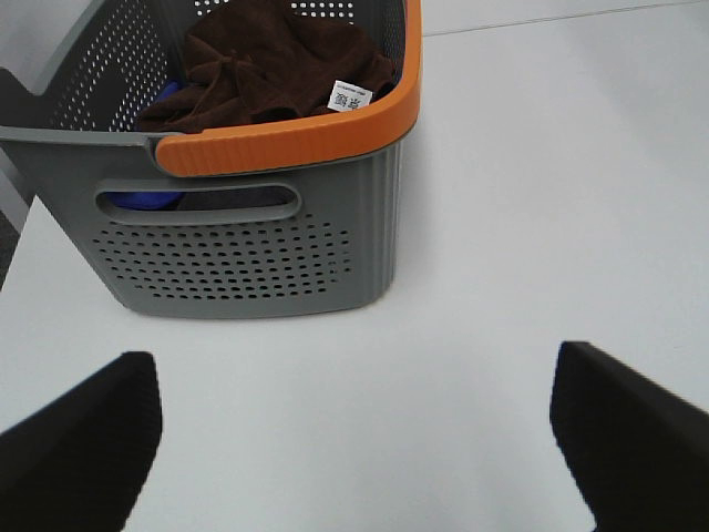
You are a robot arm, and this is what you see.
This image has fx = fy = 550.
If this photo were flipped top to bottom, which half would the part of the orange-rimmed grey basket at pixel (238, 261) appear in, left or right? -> left
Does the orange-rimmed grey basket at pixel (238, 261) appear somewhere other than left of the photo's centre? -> no
